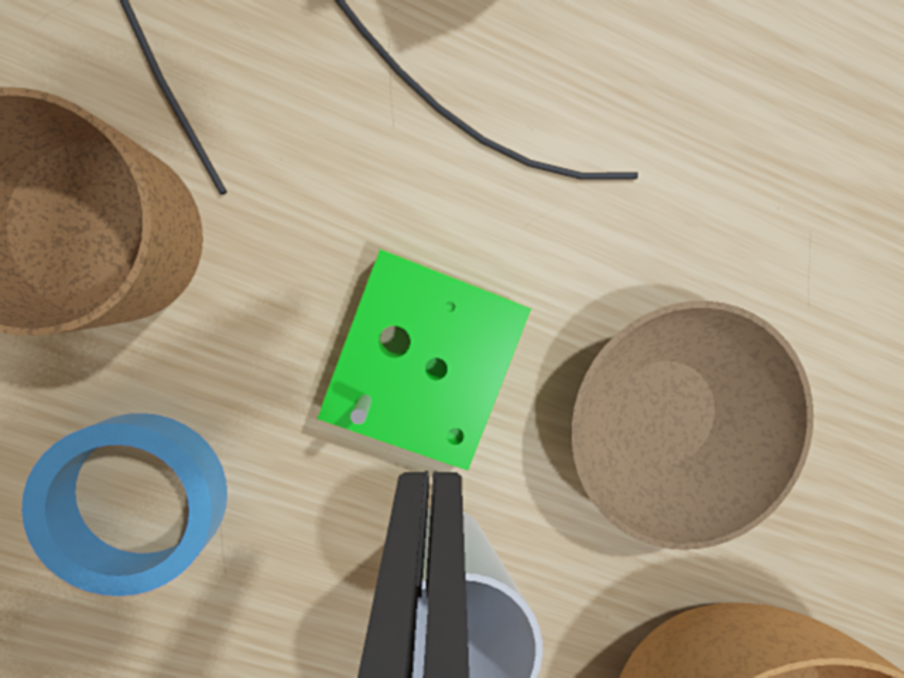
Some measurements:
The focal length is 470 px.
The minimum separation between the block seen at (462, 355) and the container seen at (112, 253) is 96 millimeters.
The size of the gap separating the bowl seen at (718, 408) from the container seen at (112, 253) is 228 millimeters.
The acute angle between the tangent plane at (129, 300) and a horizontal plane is 89 deg.
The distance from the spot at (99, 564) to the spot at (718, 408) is 390 millimeters.
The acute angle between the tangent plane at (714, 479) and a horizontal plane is 38 deg.
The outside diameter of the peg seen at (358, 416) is 7 millimeters.
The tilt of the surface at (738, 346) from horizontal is 43 deg.
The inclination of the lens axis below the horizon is 83 deg.
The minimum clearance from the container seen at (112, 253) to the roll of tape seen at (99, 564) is 53 millimeters.
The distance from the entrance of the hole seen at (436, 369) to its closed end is 17 millimeters.
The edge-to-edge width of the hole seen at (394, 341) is 19 millimeters.
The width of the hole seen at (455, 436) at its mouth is 10 millimeters.
